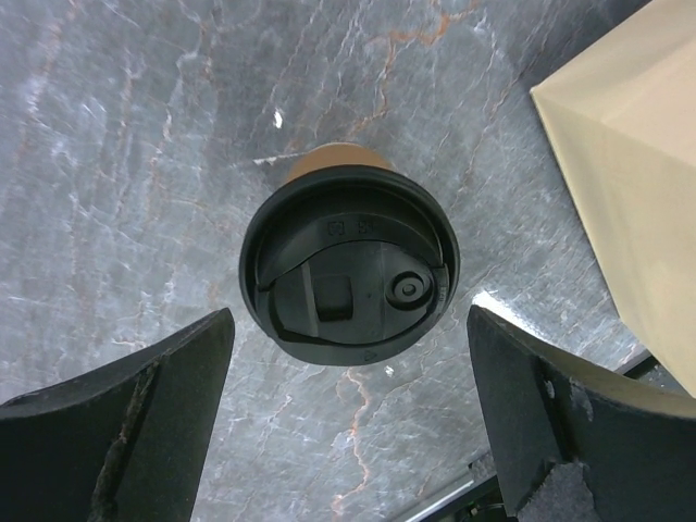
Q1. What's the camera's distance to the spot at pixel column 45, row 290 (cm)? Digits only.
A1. 26.7

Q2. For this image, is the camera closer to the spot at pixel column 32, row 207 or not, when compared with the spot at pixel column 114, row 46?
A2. No.

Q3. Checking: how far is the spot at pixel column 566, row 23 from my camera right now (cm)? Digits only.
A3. 21.4

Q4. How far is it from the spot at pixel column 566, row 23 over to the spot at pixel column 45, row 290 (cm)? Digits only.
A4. 33.8

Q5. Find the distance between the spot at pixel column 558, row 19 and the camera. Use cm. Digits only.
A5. 21.2

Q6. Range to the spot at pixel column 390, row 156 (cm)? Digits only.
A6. 24.1

